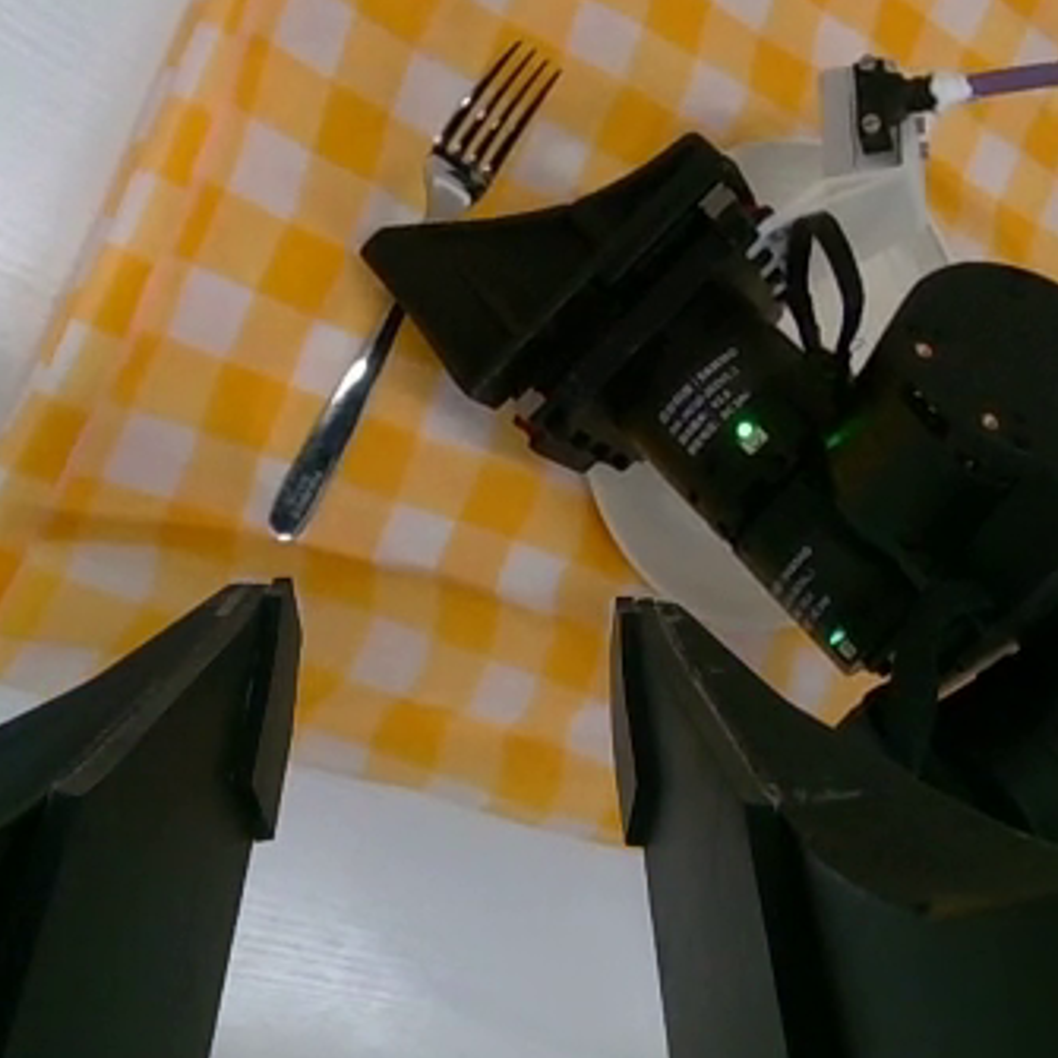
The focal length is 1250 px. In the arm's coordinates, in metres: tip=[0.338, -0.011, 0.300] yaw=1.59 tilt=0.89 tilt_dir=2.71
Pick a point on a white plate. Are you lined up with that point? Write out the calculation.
White plate: at (674, 551)
Where the gripper would land if lowered straight down: (71, 448)
Error right in the image ≈ 0.231 m
Error up in the image ≈ -0.049 m
Image right, in the arm's axes = (cos(yaw), sin(yaw)) = (cos(1.59), sin(1.59)) = (-0.019, 1.000)
Image up, in the arm's axes = (-sin(yaw), cos(yaw)) = (-1.000, -0.019)
Move = error right · image right + error up · image up = 0.231 · (-0.019, 1.000) + (-0.049) · (-1.000, -0.019) = (0.045, 0.232) m
Goal = tip + move = (0.338, -0.011) + (0.045, 0.232) = (0.383, 0.221) m
Distance to move = √(0.045² + 0.232²) = 0.236 m
Lined up (within 0.02 m)? 0.236 ≥ 0.02, so no
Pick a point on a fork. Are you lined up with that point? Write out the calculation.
Fork: at (472, 146)
Where the gripper would land if lowered straight down: (71, 448)
Error right in the image ≈ 0.141 m
Error up in the image ≈ 0.103 m
Image right, in the arm's axes = (cos(yaw), sin(yaw)) = (cos(1.59), sin(1.59)) = (-0.019, 1.000)
Image up, in the arm's axes = (-sin(yaw), cos(yaw)) = (-1.000, -0.019)
Move = error right · image right + error up · image up = 0.141 · (-0.019, 1.000) + 0.103 · (-1.000, -0.019) = (-0.106, 0.139) m
Goal = tip + move = (0.338, -0.011) + (-0.106, 0.139) = (0.232, 0.128) m
Distance to move = √((-0.106)² + 0.139²) = 0.175 m
Lined up (within 0.02 m)? 0.175 ≥ 0.02, so no
